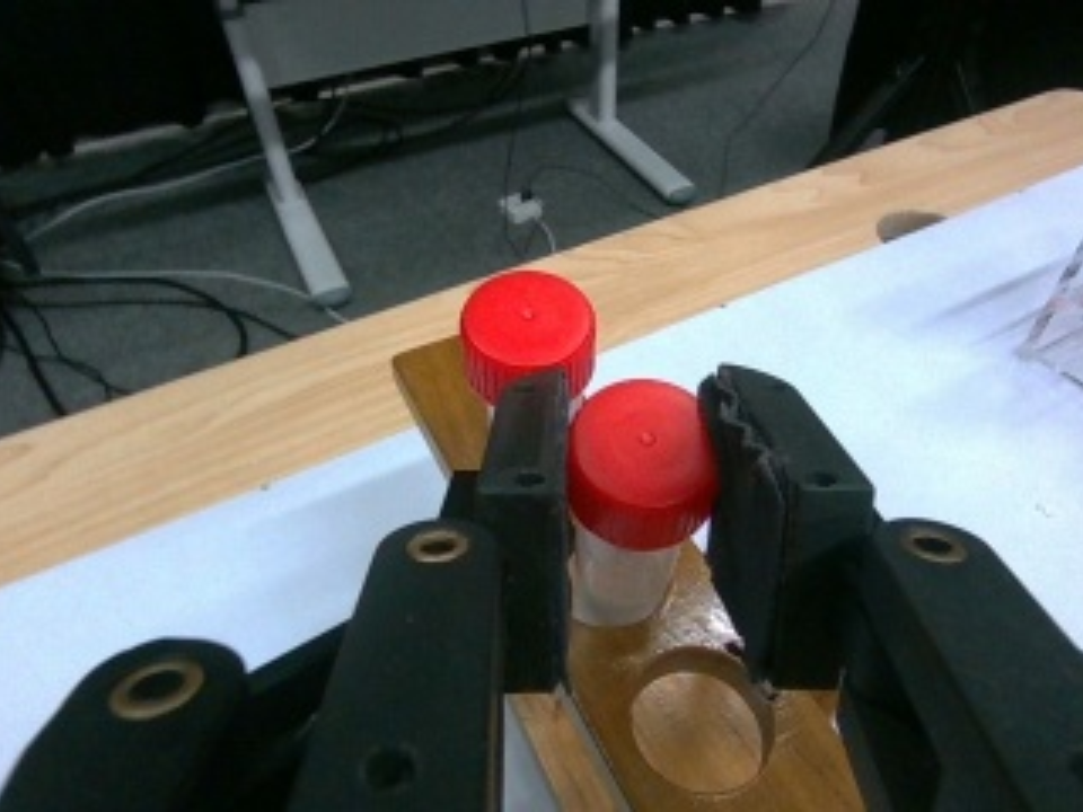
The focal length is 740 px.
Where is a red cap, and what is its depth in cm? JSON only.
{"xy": [637, 455], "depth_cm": 8.4}
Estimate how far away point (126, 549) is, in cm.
24.0
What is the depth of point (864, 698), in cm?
7.2
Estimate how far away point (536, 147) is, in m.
1.720
